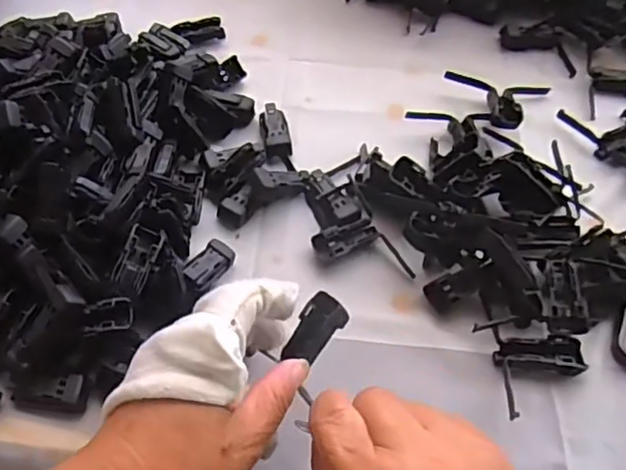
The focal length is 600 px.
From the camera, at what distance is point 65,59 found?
0.424 m

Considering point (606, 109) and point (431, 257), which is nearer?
point (431, 257)

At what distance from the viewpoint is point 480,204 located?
0.403 m

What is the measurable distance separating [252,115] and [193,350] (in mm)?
266

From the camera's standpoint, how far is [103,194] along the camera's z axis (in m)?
0.380

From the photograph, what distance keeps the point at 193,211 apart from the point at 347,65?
202mm

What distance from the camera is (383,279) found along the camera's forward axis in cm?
41.4

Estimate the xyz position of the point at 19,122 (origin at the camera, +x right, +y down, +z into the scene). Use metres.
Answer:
(-0.198, -0.076, 0.377)

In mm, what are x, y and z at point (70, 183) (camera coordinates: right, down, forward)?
(-160, -34, 374)

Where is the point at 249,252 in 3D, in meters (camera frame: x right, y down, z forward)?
(-0.046, 0.012, 0.417)

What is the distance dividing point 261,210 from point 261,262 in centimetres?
4.3

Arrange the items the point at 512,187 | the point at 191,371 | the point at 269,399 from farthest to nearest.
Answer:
1. the point at 512,187
2. the point at 269,399
3. the point at 191,371

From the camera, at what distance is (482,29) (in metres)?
0.556

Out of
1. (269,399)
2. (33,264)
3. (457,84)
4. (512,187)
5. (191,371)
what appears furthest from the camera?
(457,84)

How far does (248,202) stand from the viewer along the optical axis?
1.391 feet

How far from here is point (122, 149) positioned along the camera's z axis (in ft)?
1.334

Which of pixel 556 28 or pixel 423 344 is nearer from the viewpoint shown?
pixel 423 344

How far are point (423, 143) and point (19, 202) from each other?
300 mm

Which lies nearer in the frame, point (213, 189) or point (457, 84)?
point (213, 189)

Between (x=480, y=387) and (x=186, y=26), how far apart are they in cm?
37.6

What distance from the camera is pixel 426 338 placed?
397 millimetres

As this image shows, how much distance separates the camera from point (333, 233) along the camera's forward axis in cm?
41.5

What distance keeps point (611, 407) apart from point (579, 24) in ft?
1.074
